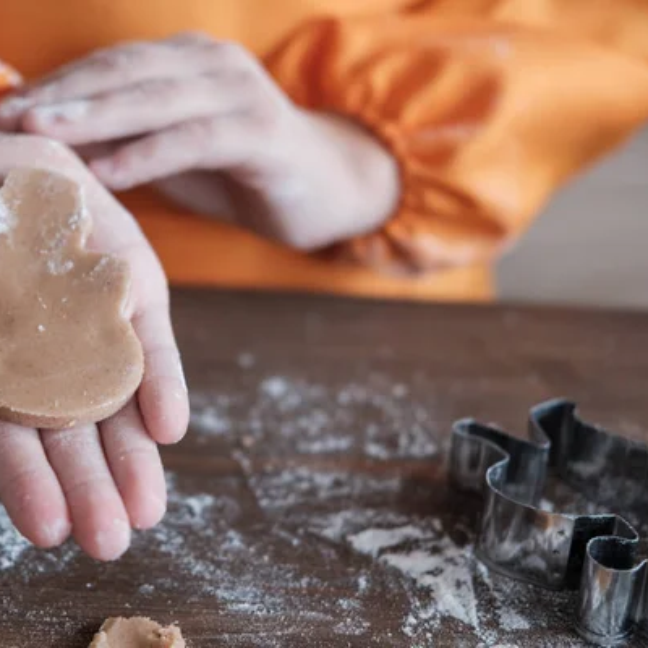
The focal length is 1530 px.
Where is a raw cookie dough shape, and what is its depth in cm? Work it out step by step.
Location: (42, 308)
Edges: (7, 179), (72, 425)
Apparent size = √((72 - 7)² + (425 - 179)²) = 254 px
Actual size ≈ 7.8 cm
Depth = focal length · actual size / apparent size = 1530 · 7.8 / 254 = 47.0 cm
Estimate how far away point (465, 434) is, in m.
0.507
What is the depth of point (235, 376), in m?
0.577
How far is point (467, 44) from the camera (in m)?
0.593
